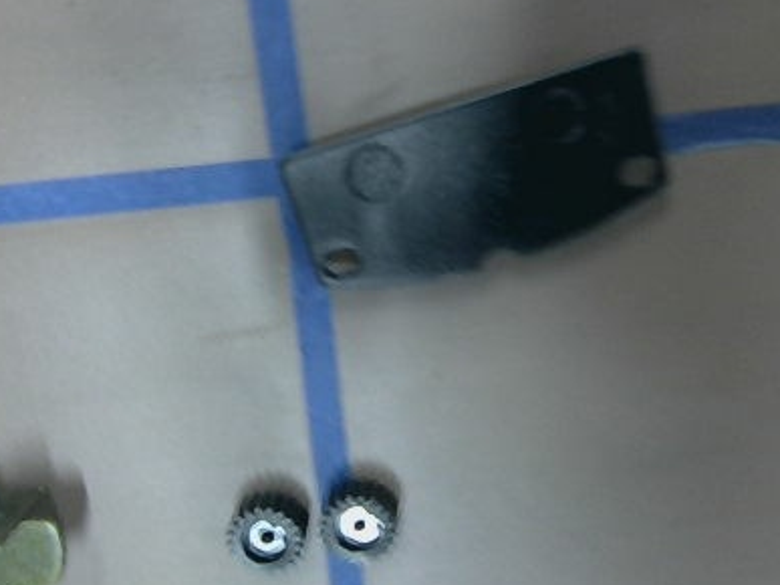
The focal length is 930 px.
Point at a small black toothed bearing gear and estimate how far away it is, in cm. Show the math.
Pixel: (269, 523)
Edges: (228, 530), (305, 530)
Apparent span = 305 − 228 = 77 px
Physical span ≈ 2.1 cm
Distance = focal length × physical span ÷ apparent span = 930 × 2.1 ÷ 77 = 25.4 cm
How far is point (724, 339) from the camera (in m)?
0.247
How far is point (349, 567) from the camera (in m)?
0.270
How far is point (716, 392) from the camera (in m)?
0.252
